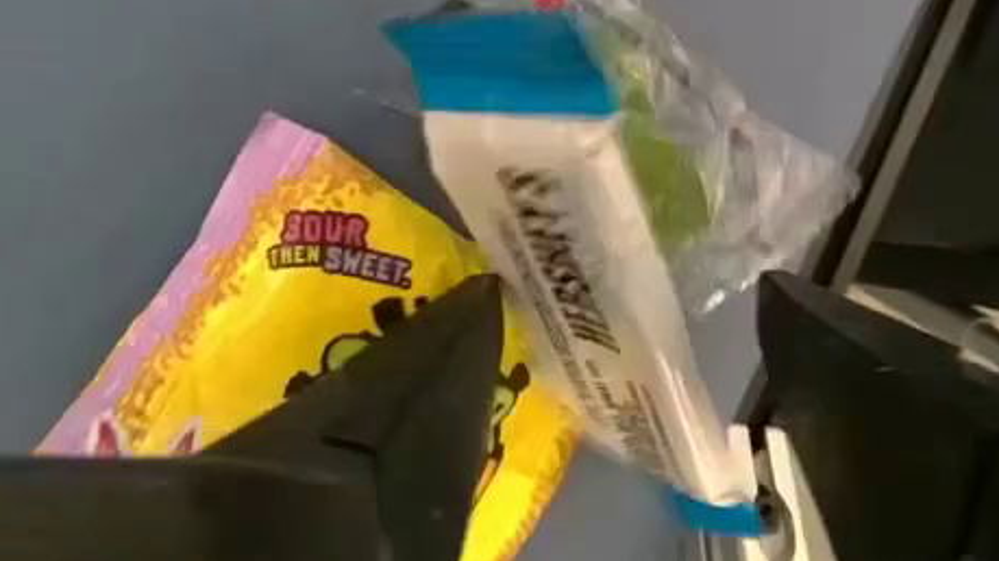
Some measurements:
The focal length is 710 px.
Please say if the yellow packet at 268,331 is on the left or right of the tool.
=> left
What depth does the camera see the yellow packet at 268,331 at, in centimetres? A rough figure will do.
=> 9 centimetres
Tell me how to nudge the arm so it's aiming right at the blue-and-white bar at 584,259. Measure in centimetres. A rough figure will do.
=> 1 centimetre left; 2 centimetres up
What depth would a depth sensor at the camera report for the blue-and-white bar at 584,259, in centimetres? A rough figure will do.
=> 9 centimetres
